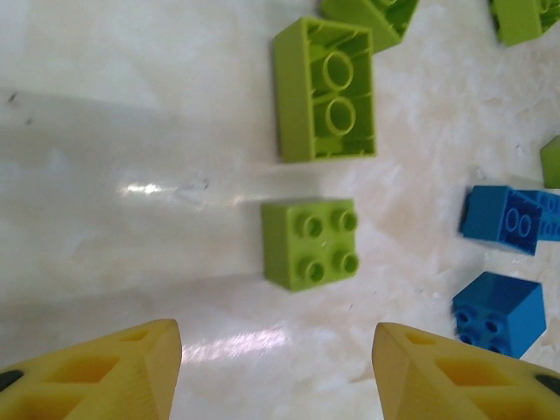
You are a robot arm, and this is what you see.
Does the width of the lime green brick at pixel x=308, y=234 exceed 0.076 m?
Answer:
Nope.
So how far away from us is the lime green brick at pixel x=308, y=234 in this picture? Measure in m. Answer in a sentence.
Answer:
Measured from the camera, the lime green brick at pixel x=308, y=234 is 0.123 m away.
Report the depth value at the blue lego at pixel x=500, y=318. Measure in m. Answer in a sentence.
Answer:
As far as I can tell, the blue lego at pixel x=500, y=318 is 0.185 m from the camera.
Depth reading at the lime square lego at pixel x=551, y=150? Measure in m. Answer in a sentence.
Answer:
From the lens, the lime square lego at pixel x=551, y=150 is about 0.246 m away.
